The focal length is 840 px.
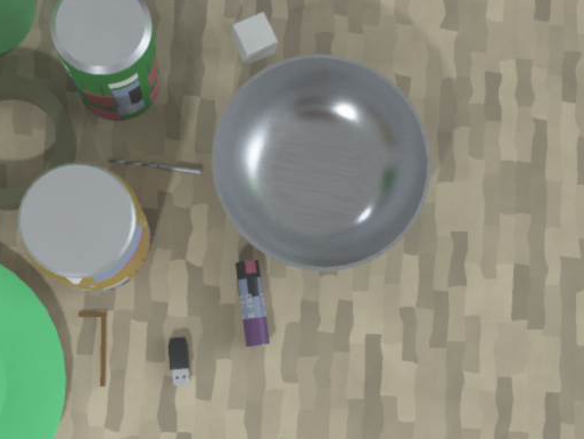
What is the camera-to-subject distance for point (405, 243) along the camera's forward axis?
0.673 meters

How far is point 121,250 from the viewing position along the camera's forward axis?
53.8 centimetres

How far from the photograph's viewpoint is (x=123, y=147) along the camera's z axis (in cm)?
66.1

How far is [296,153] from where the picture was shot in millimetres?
671

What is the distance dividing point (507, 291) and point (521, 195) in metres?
0.080

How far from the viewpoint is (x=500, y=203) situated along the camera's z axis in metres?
0.686

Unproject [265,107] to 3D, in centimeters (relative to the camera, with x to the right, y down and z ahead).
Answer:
(-2.1, -8.7, 65.8)

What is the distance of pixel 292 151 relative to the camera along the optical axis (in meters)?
0.671

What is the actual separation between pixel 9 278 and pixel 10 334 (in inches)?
1.64

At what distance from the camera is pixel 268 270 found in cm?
65.8

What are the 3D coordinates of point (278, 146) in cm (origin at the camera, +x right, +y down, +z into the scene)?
(-1.1, -5.8, 67.0)

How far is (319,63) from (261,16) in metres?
0.062

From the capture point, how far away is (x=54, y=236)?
53.5 centimetres

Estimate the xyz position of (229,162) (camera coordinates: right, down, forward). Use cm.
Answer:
(-4.8, -4.4, 64.1)

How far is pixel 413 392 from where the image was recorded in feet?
2.151
